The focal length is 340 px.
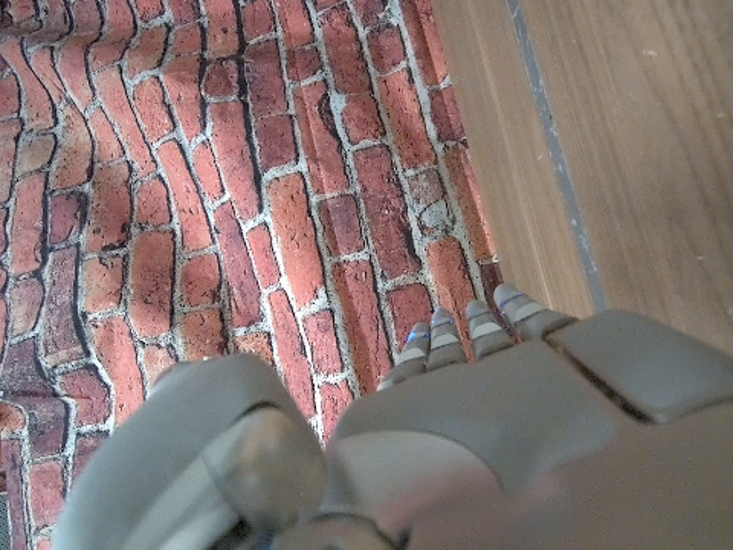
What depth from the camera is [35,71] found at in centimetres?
69.6

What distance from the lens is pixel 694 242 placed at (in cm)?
13.8

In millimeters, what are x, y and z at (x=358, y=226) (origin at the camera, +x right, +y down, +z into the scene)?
(-11, -63, 496)

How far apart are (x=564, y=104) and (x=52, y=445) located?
2.530ft

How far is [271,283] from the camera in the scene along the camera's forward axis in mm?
521

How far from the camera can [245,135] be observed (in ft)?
1.776

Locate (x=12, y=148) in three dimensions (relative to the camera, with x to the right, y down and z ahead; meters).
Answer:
(-0.661, -0.216, 0.686)

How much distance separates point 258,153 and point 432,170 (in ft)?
0.873

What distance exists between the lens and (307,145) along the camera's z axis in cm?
53.0

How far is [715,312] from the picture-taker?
0.133 meters

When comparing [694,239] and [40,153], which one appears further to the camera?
[40,153]

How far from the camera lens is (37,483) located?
536 millimetres

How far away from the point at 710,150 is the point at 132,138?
2.515 feet

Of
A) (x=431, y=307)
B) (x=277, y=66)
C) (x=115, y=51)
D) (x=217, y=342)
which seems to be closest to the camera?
(x=431, y=307)

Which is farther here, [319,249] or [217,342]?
[217,342]

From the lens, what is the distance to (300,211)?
19.88 inches

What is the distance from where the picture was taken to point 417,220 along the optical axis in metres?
0.497

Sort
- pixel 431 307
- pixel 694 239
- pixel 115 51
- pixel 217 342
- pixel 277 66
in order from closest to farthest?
pixel 694 239 < pixel 431 307 < pixel 217 342 < pixel 277 66 < pixel 115 51

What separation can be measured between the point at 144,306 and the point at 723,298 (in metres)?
0.628

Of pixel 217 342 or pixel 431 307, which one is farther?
pixel 217 342

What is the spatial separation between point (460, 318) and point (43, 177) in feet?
2.485

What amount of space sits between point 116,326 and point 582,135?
2.058 ft

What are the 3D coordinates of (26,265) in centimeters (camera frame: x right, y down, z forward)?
(-55.2, -1.4, 59.0)
